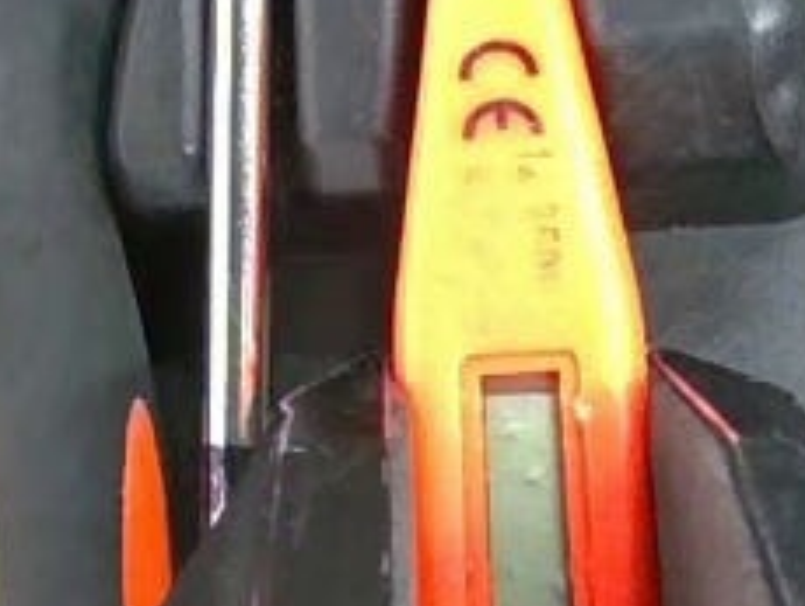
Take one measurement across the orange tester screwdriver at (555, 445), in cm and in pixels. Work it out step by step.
True size ≈ 1.6 cm
Edge pixels: (412, 450), (650, 443)
Size in pixels = sqrt((650 - 412)^2 + (450 - 443)^2) = 238 px
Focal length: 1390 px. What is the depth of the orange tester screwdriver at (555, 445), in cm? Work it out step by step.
Distance = focal length * true size / size in pixels = 1390 * 1.6 / 238 = 9.3 cm
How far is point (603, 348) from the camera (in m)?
0.092
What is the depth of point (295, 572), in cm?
7.5
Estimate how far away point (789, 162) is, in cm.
10.5
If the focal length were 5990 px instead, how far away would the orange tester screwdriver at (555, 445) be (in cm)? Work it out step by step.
Distance = focal length * true size / size in pixels = 5990 * 1.6 / 238 = 40.3 cm
